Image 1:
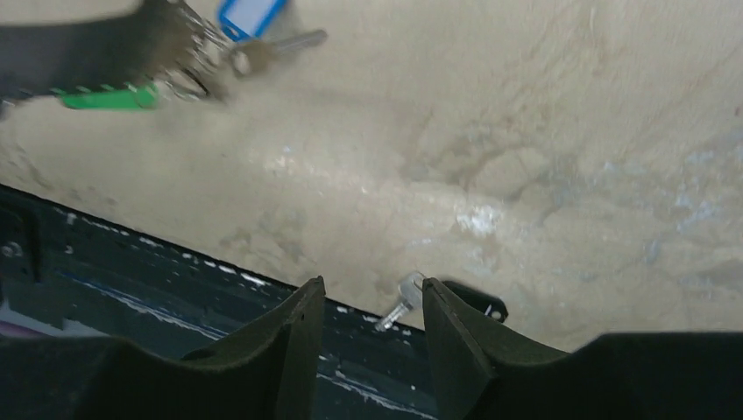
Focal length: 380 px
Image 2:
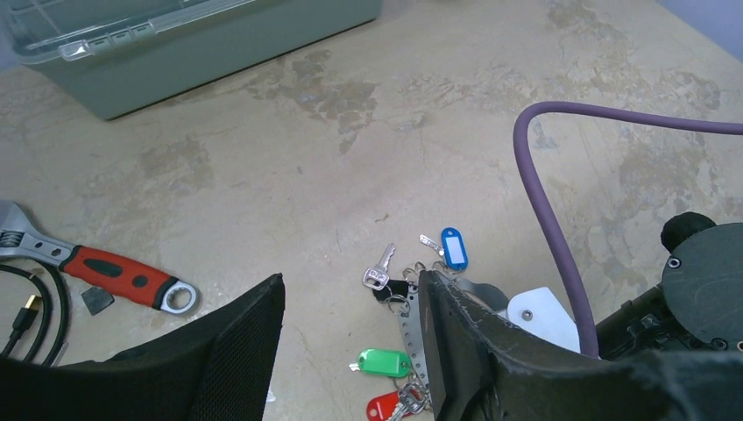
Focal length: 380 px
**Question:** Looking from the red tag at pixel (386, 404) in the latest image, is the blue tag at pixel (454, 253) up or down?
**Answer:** up

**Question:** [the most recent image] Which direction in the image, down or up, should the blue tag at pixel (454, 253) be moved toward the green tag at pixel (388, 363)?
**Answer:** down

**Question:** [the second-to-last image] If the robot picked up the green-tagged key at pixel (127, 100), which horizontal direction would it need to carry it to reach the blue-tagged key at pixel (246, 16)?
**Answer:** right

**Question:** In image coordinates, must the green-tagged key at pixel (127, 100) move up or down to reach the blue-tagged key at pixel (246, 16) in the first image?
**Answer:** up

